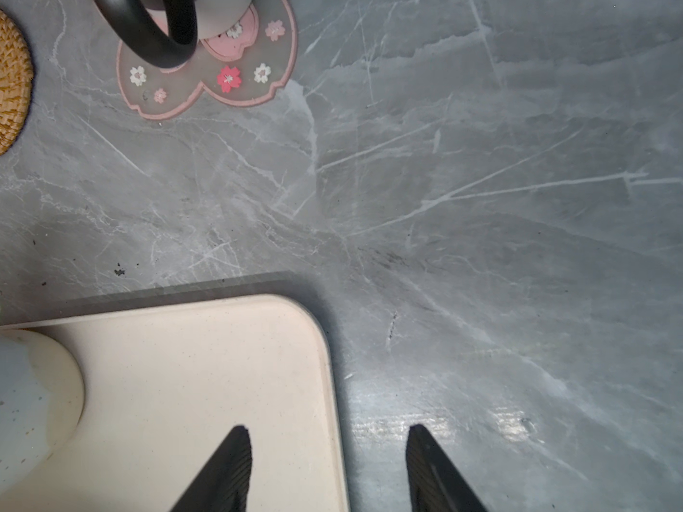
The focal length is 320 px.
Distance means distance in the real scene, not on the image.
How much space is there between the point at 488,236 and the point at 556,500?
128 millimetres

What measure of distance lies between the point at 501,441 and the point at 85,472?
0.27 m

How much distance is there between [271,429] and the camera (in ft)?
0.62

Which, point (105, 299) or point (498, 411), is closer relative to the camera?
point (498, 411)

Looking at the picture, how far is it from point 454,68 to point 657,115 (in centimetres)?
9.2

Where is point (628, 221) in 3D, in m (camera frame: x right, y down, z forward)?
(0.133, -0.015, 0.157)

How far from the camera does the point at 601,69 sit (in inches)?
6.18

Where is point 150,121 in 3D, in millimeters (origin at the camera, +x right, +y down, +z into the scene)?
(-122, -80, 201)

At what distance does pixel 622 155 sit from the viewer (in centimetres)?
15.7

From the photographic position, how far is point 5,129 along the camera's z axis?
216 millimetres

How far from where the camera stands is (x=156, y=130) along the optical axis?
0.659 ft

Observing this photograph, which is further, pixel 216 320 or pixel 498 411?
pixel 216 320

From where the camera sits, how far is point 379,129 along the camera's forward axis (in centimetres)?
17.6

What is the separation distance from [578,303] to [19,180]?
0.36m

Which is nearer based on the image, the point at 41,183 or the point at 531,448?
the point at 531,448

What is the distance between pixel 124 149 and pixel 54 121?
0.204 ft

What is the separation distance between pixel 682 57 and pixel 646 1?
28mm

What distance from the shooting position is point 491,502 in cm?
17.2

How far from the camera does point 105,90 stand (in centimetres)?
20.7

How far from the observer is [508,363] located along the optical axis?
16.8 centimetres

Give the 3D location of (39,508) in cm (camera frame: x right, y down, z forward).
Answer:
(-22.1, 17.3, 22.6)
